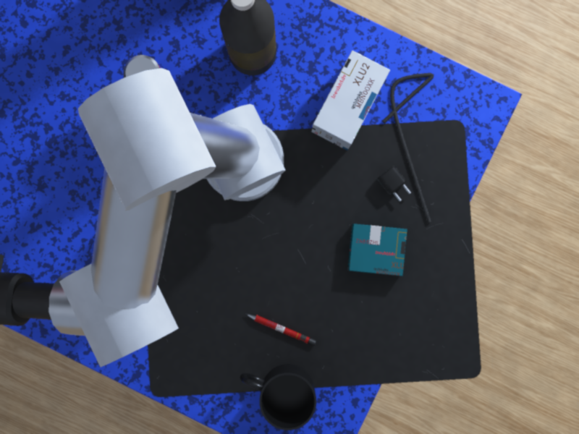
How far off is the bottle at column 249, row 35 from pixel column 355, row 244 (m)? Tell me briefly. About 0.37 m, straight-line.
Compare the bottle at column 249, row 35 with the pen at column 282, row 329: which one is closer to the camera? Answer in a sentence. That's the bottle.
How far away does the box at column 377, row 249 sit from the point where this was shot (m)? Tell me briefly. Somewhere near 1.28 m.
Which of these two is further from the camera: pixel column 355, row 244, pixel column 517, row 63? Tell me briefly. Looks like pixel column 517, row 63.
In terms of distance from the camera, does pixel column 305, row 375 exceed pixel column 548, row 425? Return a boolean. False
